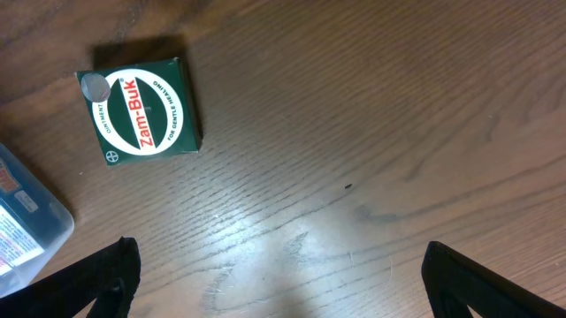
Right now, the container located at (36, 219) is 8.0 in from the gripper tips.
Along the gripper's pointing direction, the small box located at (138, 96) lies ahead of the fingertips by 4.1 in.
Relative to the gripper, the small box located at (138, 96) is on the left.
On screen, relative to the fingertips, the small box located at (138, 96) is higher.
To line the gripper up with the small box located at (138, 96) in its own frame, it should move 3.5 in left and 1.3 in up.
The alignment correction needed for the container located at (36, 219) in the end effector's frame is 6.8 in left and 2.1 in down.
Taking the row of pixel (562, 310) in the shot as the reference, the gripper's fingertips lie above it.
